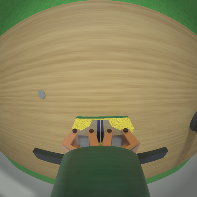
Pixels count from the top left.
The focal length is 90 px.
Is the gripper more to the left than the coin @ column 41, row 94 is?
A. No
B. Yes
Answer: A. No
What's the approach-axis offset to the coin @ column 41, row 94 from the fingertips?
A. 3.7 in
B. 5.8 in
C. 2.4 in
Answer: C. 2.4 in
